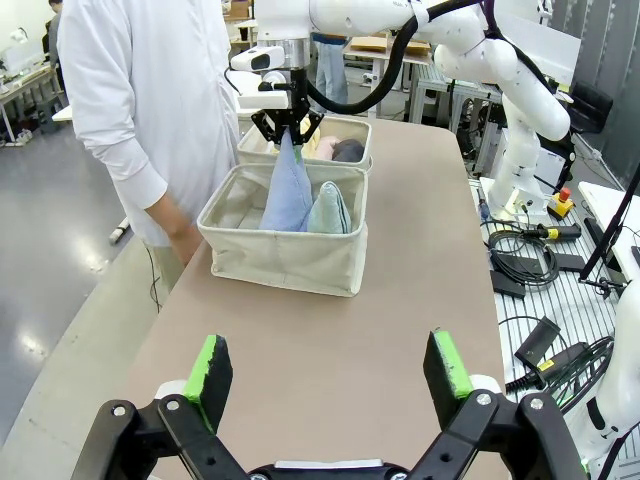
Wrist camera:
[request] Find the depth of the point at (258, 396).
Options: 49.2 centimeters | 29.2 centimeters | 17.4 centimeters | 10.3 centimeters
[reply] 49.2 centimeters
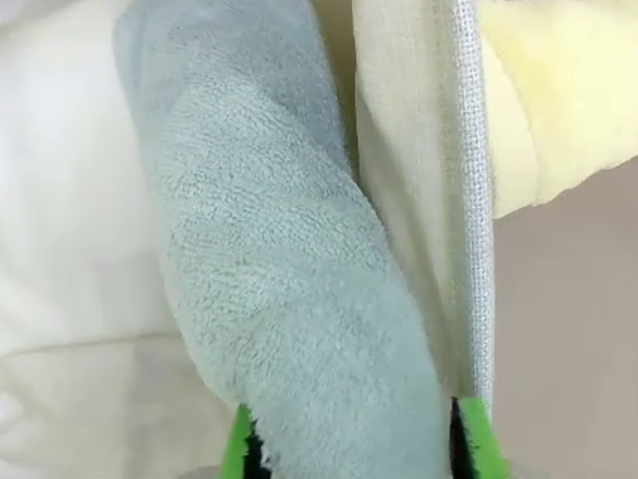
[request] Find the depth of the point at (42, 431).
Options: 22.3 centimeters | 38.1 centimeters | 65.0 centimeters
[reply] 22.3 centimeters
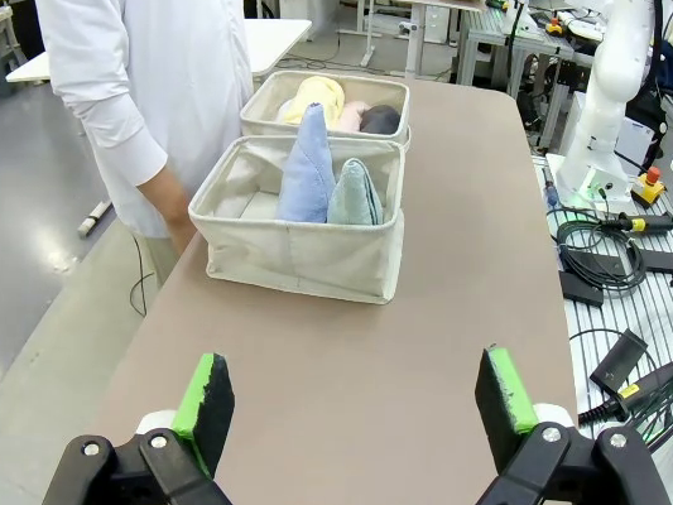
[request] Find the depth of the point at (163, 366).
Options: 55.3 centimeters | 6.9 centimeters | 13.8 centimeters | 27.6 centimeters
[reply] 55.3 centimeters
